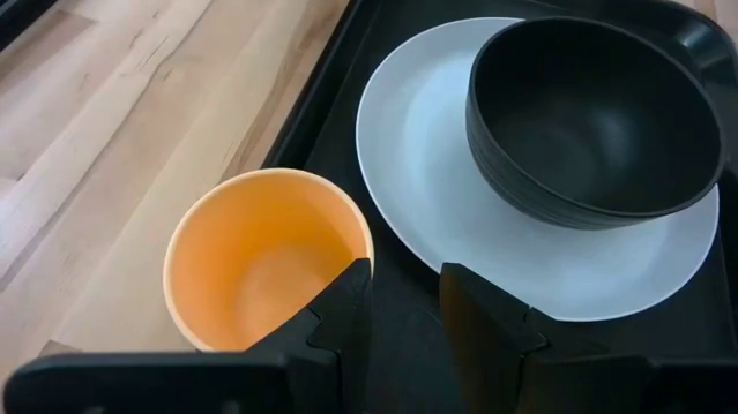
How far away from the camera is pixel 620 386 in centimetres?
3.8

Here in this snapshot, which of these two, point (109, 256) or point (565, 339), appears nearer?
point (565, 339)

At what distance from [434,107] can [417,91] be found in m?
0.02

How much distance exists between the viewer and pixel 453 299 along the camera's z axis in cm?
9.1

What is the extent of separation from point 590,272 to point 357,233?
0.18m

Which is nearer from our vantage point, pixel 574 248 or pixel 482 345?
pixel 482 345

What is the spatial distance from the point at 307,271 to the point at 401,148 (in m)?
0.12

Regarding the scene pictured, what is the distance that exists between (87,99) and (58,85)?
0.03m

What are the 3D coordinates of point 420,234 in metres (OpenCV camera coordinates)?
(0.035, 0.019, 0.253)

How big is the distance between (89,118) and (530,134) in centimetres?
34.5

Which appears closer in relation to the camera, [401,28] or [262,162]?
[262,162]

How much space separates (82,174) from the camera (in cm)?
27.2

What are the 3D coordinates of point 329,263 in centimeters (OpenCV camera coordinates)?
(-2.4, 3.5, 23.4)

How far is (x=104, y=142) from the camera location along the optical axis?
28.5 cm

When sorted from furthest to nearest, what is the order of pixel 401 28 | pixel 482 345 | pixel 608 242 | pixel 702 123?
pixel 401 28, pixel 608 242, pixel 702 123, pixel 482 345

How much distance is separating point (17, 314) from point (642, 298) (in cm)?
38.9

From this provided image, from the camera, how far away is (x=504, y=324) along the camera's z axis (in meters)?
0.07

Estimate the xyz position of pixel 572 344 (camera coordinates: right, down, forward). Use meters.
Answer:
(0.033, 0.022, 0.060)

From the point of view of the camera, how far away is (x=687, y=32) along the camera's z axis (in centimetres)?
35.8

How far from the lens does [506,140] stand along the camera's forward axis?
11.19 inches

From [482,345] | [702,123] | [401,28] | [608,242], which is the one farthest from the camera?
[401,28]

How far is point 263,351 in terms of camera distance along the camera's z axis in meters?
0.06

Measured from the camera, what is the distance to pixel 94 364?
0.04m
